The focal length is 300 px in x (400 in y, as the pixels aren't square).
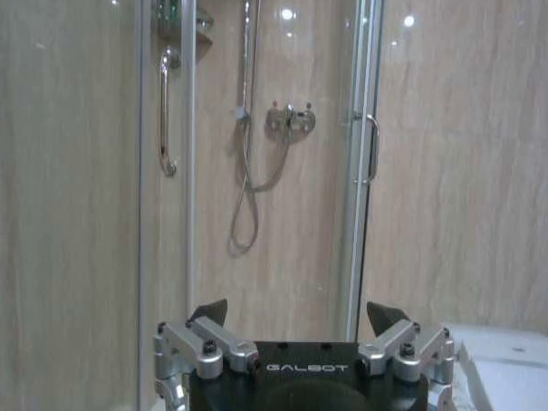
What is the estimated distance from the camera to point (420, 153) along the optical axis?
4.070ft

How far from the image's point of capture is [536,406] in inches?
33.97

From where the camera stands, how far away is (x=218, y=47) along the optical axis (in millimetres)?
1278

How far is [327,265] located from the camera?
4.280 feet

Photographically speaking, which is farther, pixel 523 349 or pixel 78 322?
pixel 523 349

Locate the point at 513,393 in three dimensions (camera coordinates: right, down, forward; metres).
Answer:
(0.758, 0.447, 0.894)

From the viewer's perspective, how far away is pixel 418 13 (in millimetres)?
1196

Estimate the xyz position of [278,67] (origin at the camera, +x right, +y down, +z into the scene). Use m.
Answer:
(0.023, -0.446, 1.268)

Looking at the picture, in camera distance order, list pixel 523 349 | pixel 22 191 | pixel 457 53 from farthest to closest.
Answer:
pixel 457 53 → pixel 523 349 → pixel 22 191

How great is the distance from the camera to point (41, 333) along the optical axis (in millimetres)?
749

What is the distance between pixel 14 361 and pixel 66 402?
23.0 centimetres

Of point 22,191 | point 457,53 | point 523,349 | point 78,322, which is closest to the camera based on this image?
point 22,191

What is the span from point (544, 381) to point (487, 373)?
0.17 metres

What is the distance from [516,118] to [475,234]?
1.302 ft

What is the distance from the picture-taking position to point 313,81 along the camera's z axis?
1.26 metres

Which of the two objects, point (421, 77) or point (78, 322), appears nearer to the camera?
point (78, 322)

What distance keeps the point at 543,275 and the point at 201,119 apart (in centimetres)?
157.5

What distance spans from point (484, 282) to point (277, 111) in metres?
1.06

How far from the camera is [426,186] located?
1247 millimetres

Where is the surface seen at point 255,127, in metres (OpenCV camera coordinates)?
(-0.076, -0.258, 1.292)

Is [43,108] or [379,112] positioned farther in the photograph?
[379,112]

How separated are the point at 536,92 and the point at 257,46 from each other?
46.22 inches

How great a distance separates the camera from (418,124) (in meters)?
1.23
